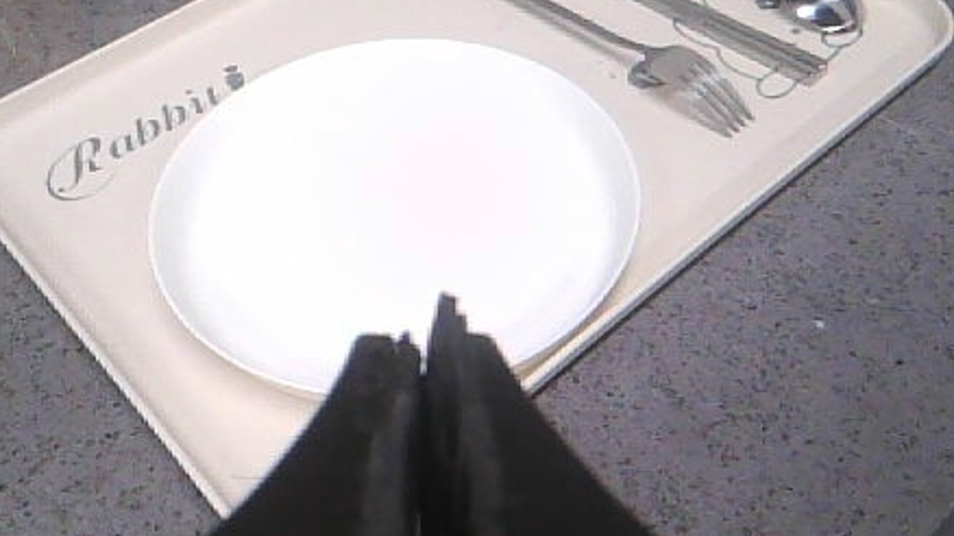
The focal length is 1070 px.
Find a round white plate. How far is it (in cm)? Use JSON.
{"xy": [375, 179], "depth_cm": 42.7}
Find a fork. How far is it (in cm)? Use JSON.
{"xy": [676, 70], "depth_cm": 46.8}
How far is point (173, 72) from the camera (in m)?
0.493
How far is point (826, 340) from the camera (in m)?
0.367
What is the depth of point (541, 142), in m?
0.432
